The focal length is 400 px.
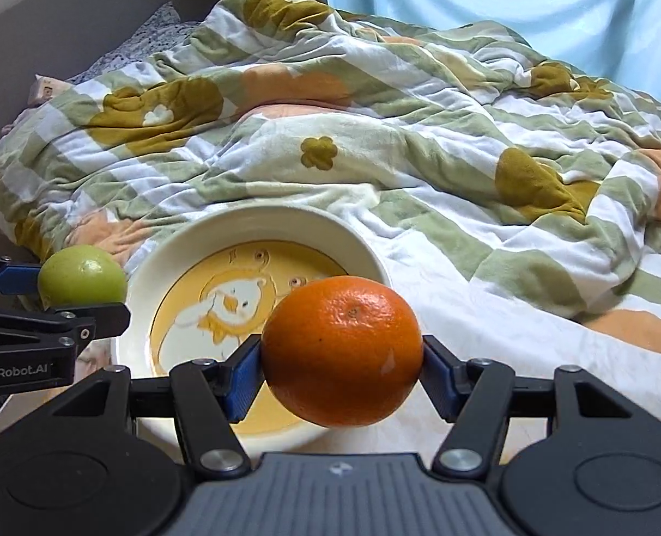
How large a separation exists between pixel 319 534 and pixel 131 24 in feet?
4.515

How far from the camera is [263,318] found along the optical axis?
0.921ft

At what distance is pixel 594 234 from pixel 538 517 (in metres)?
0.508

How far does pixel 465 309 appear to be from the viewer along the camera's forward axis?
11.00 inches

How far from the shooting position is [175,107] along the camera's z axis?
31.54 inches

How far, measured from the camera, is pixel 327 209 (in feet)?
2.012

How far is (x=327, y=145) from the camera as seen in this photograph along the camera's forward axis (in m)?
0.644

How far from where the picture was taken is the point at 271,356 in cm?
11.9

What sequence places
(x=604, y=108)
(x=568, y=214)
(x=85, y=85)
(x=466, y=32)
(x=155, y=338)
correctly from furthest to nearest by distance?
(x=466, y=32) → (x=85, y=85) → (x=604, y=108) → (x=568, y=214) → (x=155, y=338)

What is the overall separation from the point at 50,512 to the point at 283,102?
2.669 ft

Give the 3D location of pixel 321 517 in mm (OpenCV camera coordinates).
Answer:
(-1, 34, 47)

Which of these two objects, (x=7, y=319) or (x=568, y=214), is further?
(x=568, y=214)

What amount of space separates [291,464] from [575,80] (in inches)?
42.85

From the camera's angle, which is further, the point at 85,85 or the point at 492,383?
the point at 85,85

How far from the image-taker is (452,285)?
30.5 centimetres

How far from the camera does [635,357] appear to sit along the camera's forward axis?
0.779 ft

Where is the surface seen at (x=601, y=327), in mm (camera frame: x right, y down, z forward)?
(327, 77, 409)

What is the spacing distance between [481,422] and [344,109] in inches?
29.86

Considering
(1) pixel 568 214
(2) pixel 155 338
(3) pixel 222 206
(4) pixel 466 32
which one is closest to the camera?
(2) pixel 155 338

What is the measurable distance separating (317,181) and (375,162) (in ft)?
0.321

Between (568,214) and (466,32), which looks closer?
(568,214)

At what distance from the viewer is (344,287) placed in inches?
4.89

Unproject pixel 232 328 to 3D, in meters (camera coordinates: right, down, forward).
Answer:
(-0.069, 0.043, 0.278)
